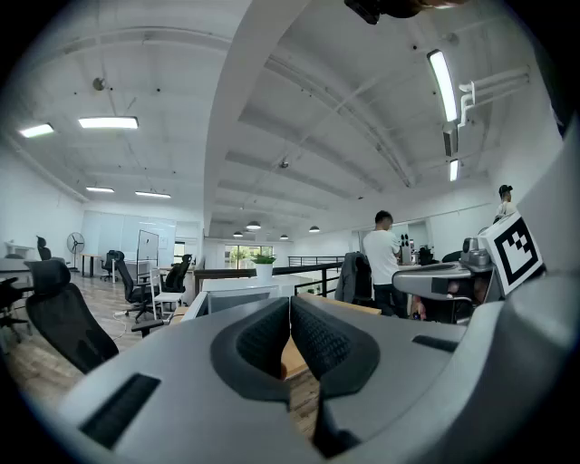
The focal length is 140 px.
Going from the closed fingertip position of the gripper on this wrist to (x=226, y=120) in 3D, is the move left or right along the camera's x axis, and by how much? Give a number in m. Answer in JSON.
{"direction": "left", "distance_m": 0.526}

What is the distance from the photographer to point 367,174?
4461mm

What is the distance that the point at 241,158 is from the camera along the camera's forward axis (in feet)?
11.842

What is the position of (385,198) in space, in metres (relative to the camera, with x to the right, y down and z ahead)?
(4.563, -1.486, 5.671)

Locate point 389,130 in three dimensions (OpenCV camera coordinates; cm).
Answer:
(213.4, -214.9, 216.2)

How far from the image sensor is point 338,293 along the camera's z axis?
1.732 metres

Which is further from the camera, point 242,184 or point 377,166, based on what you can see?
point 242,184

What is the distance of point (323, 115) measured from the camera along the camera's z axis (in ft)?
7.580

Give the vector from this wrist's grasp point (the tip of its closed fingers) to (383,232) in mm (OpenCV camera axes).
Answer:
(1303, -20, 1584)

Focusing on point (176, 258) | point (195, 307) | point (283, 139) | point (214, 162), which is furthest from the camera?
point (176, 258)

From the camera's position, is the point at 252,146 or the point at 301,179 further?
the point at 301,179

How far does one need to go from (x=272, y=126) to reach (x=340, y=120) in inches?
57.98

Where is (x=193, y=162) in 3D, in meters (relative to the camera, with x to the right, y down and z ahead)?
(-2.981, -2.098, 3.497)

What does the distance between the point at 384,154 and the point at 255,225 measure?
489.1 centimetres

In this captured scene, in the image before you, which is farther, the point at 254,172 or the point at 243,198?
the point at 243,198

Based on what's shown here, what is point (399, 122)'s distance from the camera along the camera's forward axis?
191.4 cm

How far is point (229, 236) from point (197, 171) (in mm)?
3573

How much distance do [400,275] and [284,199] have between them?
580.3cm

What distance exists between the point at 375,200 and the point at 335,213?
2130 mm

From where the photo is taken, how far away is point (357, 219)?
6.475 meters

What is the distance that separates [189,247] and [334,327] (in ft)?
21.567

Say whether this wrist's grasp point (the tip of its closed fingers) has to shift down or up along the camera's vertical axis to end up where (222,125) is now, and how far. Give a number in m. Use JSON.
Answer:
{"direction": "up", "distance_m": 0.938}

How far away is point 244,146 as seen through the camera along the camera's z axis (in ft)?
10.394

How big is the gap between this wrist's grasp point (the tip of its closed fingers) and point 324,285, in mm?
1962

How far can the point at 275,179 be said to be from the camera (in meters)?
4.700

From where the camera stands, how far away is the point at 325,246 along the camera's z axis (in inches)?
281.86

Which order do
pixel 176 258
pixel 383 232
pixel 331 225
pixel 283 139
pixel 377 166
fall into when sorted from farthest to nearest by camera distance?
pixel 331 225 → pixel 176 258 → pixel 377 166 → pixel 283 139 → pixel 383 232
